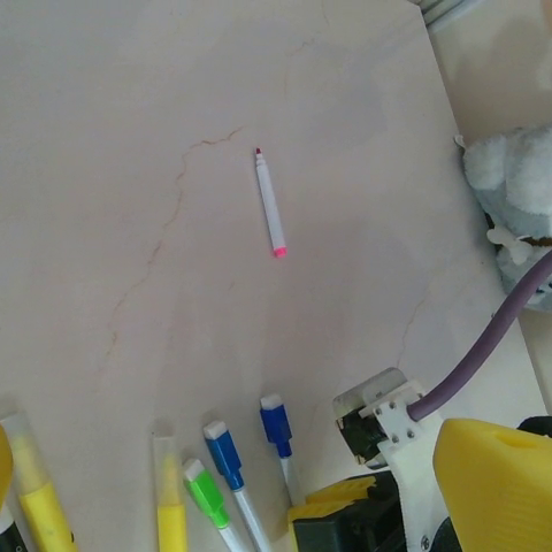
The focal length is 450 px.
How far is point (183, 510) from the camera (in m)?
0.242
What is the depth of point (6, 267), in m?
0.229
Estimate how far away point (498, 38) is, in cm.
60.3
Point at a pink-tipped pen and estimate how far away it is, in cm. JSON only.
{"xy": [269, 202], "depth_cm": 34.6}
